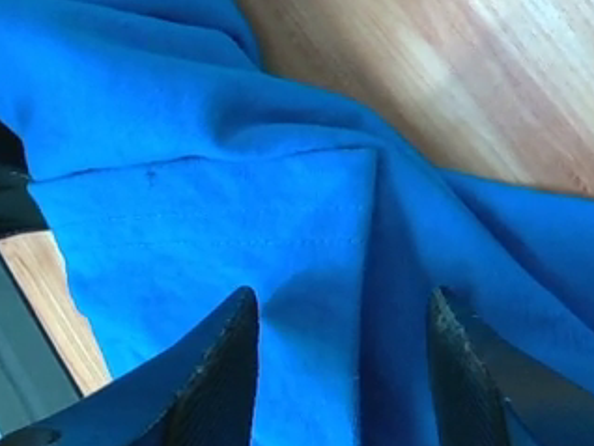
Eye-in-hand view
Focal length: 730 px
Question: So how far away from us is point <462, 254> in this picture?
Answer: Approximately 6 in

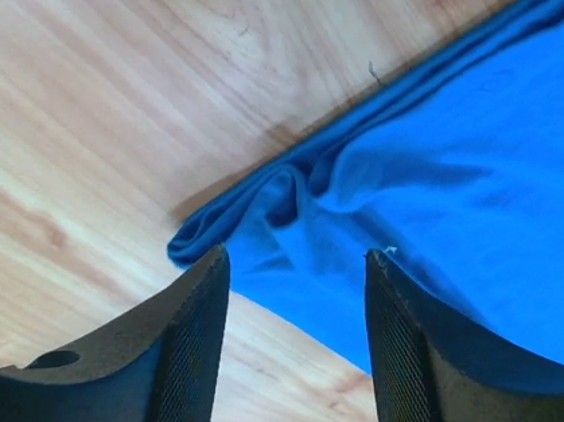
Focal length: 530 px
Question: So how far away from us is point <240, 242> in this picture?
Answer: Approximately 8 in

